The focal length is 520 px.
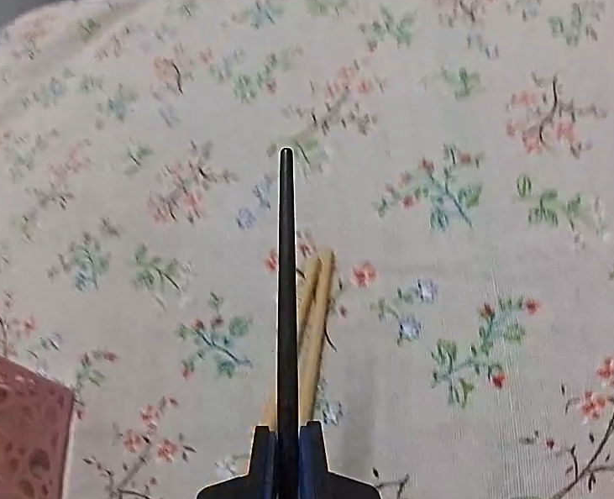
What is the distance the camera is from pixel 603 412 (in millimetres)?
165

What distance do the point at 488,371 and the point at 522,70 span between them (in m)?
0.172

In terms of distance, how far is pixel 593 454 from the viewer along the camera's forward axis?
15.8 centimetres

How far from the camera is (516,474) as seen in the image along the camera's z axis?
165 millimetres

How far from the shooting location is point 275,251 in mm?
250

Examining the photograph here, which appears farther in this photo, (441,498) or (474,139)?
(474,139)

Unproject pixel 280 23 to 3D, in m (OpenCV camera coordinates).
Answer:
(-0.017, -0.162, 0.345)

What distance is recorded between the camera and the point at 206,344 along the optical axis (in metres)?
0.236

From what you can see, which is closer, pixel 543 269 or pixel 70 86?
pixel 543 269

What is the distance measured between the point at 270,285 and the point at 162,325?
59 millimetres

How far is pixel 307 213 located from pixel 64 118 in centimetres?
25.0

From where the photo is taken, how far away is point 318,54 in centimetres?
31.5

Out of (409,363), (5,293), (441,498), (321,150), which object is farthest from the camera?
(5,293)

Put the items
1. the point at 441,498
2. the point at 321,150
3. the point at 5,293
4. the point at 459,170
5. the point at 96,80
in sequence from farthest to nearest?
the point at 96,80 → the point at 5,293 → the point at 321,150 → the point at 459,170 → the point at 441,498

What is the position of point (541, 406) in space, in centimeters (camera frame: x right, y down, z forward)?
(8.9, 5.7, 17.5)

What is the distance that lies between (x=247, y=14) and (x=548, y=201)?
0.265 m

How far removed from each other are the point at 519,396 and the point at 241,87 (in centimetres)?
24.5

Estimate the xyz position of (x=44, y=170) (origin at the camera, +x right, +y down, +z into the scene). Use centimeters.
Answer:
(-19.5, -6.4, 35.2)

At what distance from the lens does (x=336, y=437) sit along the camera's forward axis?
0.640 feet

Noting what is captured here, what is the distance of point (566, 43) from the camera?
10.28 inches

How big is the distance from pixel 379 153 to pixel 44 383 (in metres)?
0.204

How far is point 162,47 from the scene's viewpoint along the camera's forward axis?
380 mm
